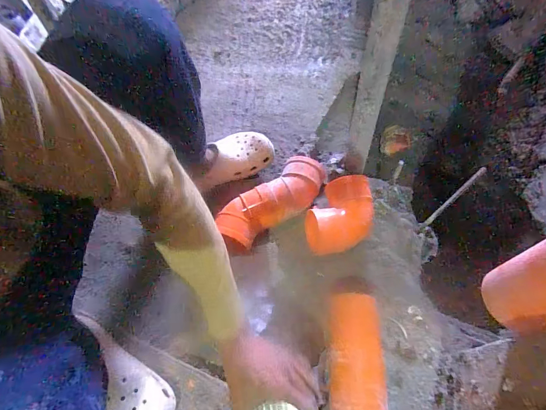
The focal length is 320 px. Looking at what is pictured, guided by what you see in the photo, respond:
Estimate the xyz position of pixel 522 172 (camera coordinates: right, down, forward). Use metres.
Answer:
(0.546, -0.071, 0.715)

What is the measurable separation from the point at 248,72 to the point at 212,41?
21.0 cm

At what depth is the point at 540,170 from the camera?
701 millimetres

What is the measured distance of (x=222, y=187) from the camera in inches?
29.23

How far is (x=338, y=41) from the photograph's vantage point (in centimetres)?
103.5

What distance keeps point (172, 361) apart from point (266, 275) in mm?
222

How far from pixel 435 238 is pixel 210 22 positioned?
100.6cm

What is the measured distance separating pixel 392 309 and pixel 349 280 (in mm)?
93

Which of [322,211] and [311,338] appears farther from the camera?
[322,211]

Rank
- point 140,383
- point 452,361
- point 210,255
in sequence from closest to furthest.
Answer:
point 210,255 → point 140,383 → point 452,361

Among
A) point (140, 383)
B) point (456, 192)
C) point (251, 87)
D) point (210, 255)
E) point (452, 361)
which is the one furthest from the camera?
point (251, 87)

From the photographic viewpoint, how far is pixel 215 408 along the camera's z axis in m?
0.502

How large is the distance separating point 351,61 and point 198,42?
501mm

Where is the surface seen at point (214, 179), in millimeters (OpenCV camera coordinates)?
(-131, -57, 721)

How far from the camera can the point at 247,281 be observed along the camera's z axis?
0.625 m

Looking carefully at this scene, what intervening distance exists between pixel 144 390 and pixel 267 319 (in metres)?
0.222

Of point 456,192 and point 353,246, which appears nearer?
point 353,246

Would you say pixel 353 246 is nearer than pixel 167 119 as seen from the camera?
No

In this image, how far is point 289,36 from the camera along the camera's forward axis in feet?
3.491

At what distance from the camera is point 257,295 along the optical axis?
61.3 cm

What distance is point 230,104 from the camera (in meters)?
0.907

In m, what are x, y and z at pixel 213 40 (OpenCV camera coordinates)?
(-0.199, -0.545, 1.075)

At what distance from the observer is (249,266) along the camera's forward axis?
0.644m
